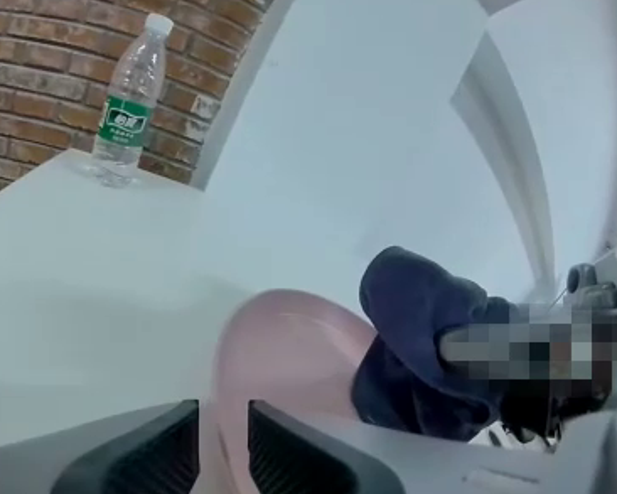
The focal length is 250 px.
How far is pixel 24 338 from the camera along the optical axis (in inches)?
3.02

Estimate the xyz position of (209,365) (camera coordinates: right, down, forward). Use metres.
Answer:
(-0.066, 0.084, 0.157)

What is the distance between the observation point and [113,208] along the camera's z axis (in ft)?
0.781

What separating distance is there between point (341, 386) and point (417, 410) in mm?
65

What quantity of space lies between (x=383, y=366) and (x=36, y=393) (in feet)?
0.790

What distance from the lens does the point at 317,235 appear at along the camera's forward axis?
2.048ft

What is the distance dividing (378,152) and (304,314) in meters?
0.455

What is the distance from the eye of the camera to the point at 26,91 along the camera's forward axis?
301 mm

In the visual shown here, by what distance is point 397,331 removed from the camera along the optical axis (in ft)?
0.622

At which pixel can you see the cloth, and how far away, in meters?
(422, 339), 0.184 meters

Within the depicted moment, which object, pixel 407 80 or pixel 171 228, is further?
pixel 407 80

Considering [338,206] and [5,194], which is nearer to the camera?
[5,194]

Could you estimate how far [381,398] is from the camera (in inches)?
7.62

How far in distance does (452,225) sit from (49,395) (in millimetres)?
1136

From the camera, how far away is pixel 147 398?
10.7cm

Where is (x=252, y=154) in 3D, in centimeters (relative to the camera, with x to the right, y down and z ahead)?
(-9.7, -17.5, 46.2)

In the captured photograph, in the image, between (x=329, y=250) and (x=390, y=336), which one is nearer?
(x=390, y=336)

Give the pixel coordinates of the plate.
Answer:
(292, 346)

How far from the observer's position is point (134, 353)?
0.405 feet
